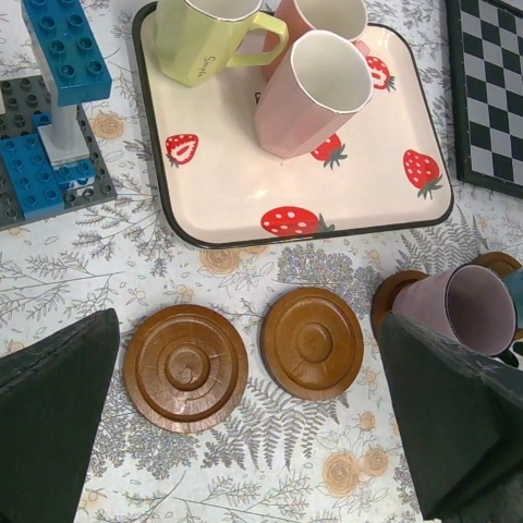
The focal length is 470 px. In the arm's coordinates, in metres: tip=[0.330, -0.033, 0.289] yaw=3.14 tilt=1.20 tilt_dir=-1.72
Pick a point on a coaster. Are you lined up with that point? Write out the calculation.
Coaster: at (186, 367)
Where the gripper would land if lowered vertically: (134, 377)
Offset right in the image ≈ 0.045 m
Offset up in the image ≈ 0.010 m
Image right, in the arm's axes = (cos(yaw), sin(yaw)) = (cos(3.14), sin(3.14)) = (-1.000, 0.002)
Image up, in the arm's axes = (-sin(yaw), cos(yaw)) = (-0.002, -1.000)
Move = offset right * image right + offset up * image up = 0.045 * (-1.000, 0.002) + 0.010 * (-0.002, -1.000) = (-0.045, -0.010) m
Goal = tip + move = (0.330, -0.033) + (-0.045, -0.010) = (0.285, -0.043) m
Length of the move = sqrt((-0.045)^2 + (-0.010)^2) = 0.046 m
Lined up (within 0.02 m)? 0.046 >= 0.02, so no
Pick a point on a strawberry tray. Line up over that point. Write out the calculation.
Strawberry tray: at (244, 196)
Where the gripper would land if lowered vertically: (134, 377)
Offset right in the image ≈ 0.096 m
Offset up in the image ≈ 0.180 m
Image right, in the arm's axes = (cos(yaw), sin(yaw)) = (cos(3.14), sin(3.14)) = (-1.000, 0.002)
Image up, in the arm's axes = (-sin(yaw), cos(yaw)) = (-0.002, -1.000)
Move = offset right * image right + offset up * image up = 0.096 * (-1.000, 0.002) + 0.180 * (-0.002, -1.000) = (-0.096, -0.180) m
Goal = tip + move = (0.330, -0.033) + (-0.096, -0.180) = (0.234, -0.213) m
Length of the move = sqrt((-0.096)^2 + (-0.180)^2) = 0.204 m
Lined up to begin with (within 0.02 m)? 0.204 >= 0.02, so no
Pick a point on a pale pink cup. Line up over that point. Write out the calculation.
Pale pink cup: at (305, 119)
Where the gripper would land if lowered vertically: (134, 377)
Offset right in the image ≈ 0.119 m
Offset up in the image ≈ 0.218 m
Image right, in the arm's axes = (cos(yaw), sin(yaw)) = (cos(3.14), sin(3.14)) = (-1.000, 0.002)
Image up, in the arm's axes = (-sin(yaw), cos(yaw)) = (-0.002, -1.000)
Move = offset right * image right + offset up * image up = 0.119 * (-1.000, 0.002) + 0.218 * (-0.002, -1.000) = (-0.119, -0.218) m
Goal = tip + move = (0.330, -0.033) + (-0.119, -0.218) = (0.211, -0.251) m
Length of the move = sqrt((-0.119)^2 + (-0.218)^2) = 0.248 m
Lined up to begin with (within 0.02 m)? 0.248 >= 0.02, so no
